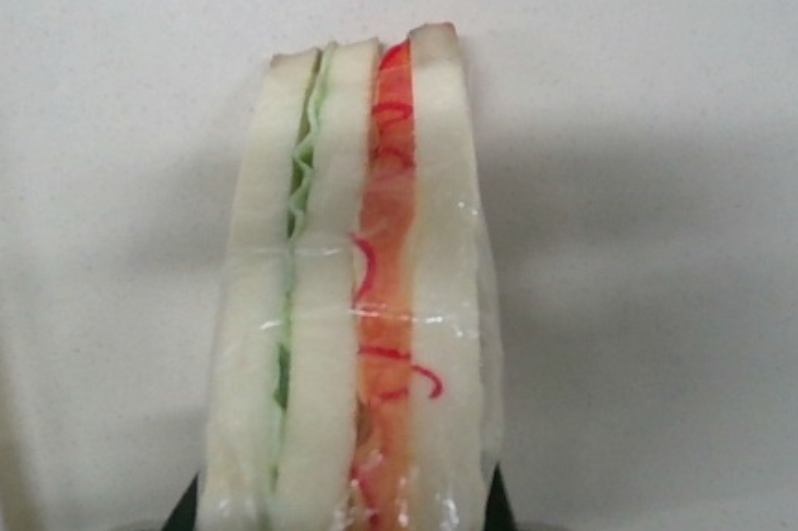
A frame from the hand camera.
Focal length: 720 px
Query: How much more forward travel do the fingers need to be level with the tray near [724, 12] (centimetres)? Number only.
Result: 3.7
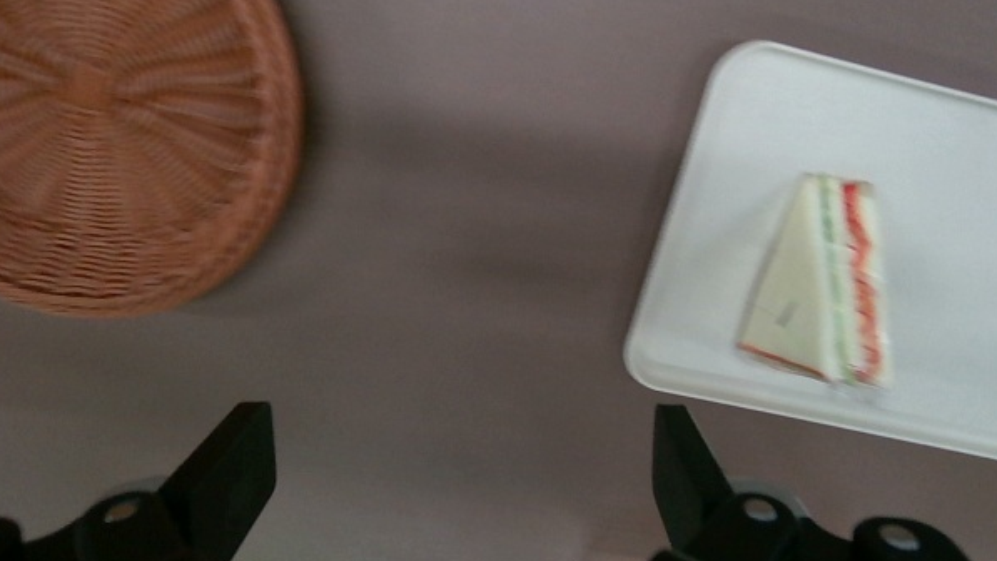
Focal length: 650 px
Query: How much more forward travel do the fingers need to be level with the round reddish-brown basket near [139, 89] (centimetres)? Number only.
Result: 27.7
